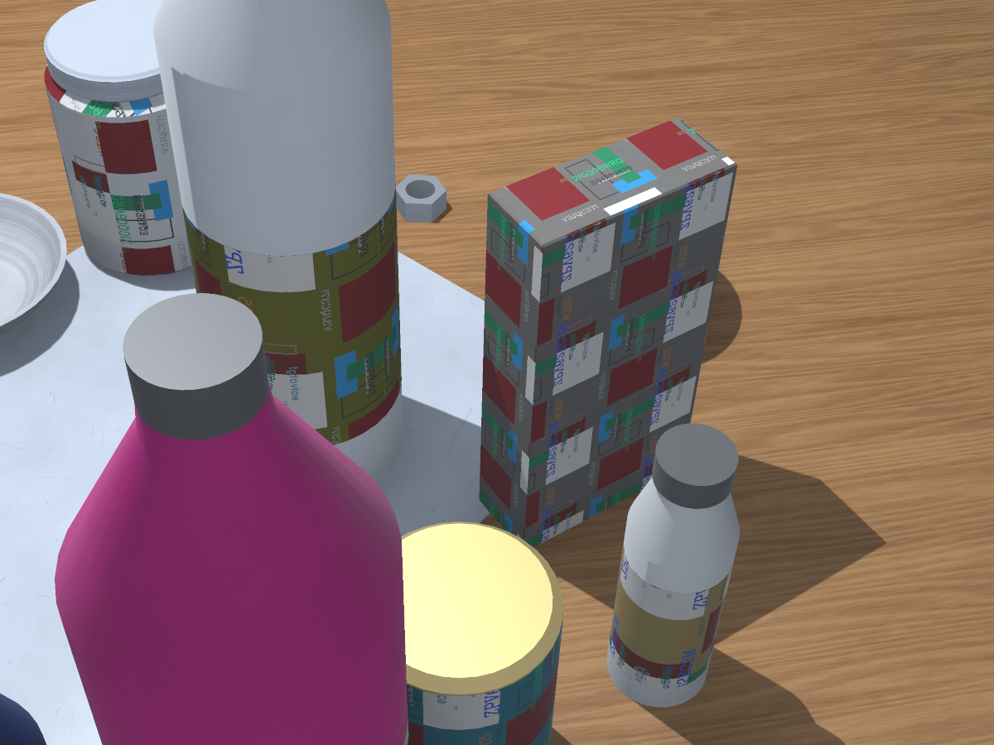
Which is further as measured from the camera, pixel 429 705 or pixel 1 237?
pixel 1 237

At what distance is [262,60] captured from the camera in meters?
0.511

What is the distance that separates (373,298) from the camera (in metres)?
0.609

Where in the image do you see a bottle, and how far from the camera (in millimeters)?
(675,568), 543 millimeters

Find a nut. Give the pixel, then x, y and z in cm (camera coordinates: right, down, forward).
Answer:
[421, 198], at (-4.4, -10.1, 84.1)

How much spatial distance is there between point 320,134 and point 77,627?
237mm

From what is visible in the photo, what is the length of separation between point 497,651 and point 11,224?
0.428 metres

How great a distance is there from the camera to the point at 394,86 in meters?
0.917

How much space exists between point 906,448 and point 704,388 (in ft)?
0.338

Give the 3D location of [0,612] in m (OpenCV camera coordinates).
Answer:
(-0.216, 0.105, 0.635)

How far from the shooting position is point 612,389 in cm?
62.0

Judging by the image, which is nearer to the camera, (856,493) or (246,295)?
(246,295)

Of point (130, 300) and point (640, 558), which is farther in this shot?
point (130, 300)

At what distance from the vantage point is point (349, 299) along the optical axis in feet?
1.960

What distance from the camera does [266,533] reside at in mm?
334

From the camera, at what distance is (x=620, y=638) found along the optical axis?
0.595 metres

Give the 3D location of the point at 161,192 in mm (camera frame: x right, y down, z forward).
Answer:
(-171, -92, 743)

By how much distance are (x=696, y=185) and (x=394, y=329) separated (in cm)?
15.6

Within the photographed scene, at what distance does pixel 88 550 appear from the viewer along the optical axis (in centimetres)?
34.9
